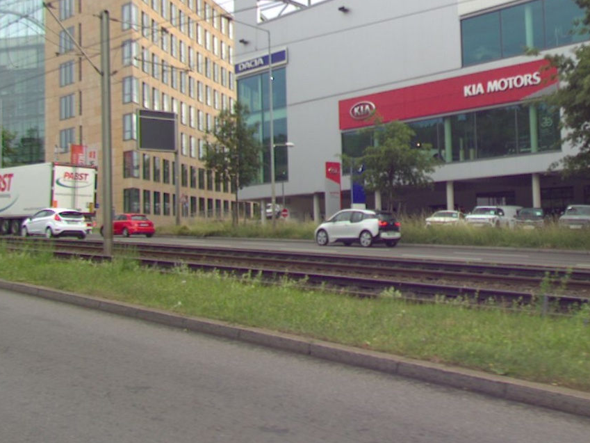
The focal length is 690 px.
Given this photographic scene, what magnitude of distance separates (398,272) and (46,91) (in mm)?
72091

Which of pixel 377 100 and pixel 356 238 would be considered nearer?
pixel 356 238

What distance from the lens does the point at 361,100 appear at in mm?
46572

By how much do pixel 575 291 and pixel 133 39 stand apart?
208ft

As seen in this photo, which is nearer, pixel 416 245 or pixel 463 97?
pixel 416 245

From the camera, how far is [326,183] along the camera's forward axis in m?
43.4

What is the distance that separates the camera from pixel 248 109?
4126cm

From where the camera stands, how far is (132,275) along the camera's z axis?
12.3 m

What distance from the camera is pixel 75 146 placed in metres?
74.8

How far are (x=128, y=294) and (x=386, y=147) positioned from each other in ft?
70.0

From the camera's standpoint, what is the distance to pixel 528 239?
26.1 metres

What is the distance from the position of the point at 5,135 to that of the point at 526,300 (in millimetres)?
63701

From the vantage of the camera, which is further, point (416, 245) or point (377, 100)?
point (377, 100)

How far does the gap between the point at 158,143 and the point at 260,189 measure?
12.8m

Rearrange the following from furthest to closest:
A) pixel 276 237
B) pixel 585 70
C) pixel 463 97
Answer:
pixel 463 97 > pixel 276 237 > pixel 585 70

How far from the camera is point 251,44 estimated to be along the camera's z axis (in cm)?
5552

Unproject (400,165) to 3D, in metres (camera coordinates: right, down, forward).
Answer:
(4.92, -2.54, 31.69)

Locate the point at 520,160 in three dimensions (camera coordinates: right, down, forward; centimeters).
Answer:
(1266, -327, 3751)

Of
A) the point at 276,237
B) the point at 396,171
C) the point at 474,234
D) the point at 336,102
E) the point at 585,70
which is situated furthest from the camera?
the point at 336,102

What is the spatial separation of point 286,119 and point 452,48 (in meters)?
15.5

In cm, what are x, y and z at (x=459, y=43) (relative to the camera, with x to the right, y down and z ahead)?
(1001, -1051, 4074)

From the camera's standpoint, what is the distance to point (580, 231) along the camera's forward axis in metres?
25.0

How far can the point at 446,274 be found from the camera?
13694mm
